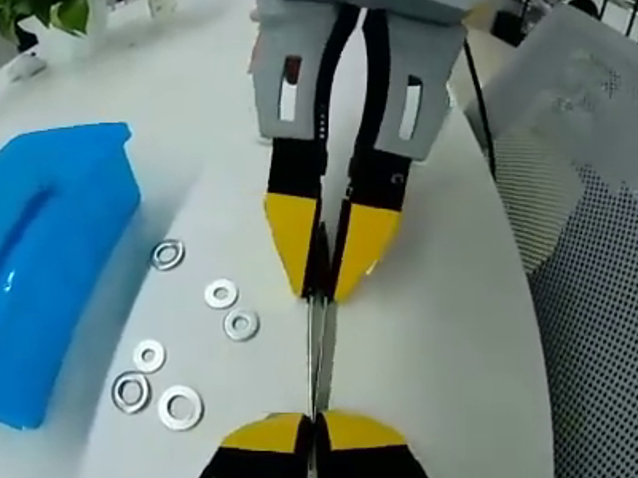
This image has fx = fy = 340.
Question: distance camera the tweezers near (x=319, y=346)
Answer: 140 mm

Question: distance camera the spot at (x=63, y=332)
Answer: 123 mm

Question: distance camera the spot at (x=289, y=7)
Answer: 106 mm

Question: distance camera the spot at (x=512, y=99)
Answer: 260 mm

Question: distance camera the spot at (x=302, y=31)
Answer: 111 mm

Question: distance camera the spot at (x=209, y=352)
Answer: 134 mm

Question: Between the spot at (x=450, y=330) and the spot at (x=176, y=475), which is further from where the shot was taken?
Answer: The spot at (x=450, y=330)

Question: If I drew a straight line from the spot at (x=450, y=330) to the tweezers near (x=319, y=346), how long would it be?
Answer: 63 mm

